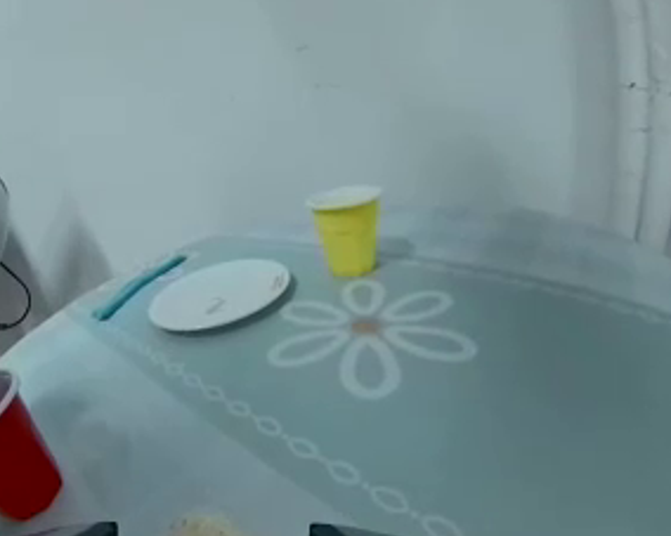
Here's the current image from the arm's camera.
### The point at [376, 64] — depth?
Approximately 69.1 centimetres.

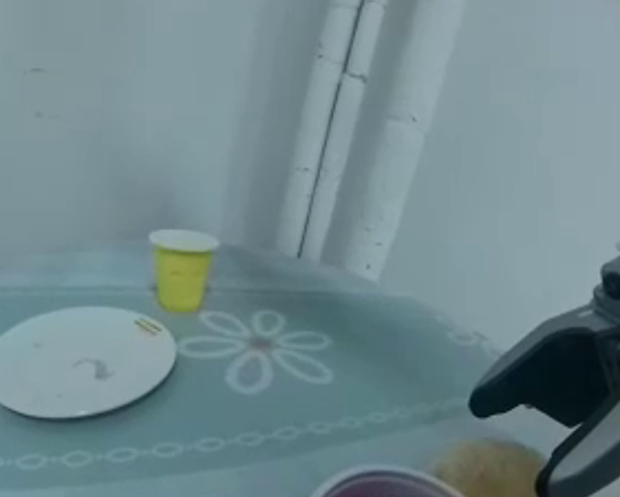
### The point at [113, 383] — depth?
Approximately 21.2 centimetres.

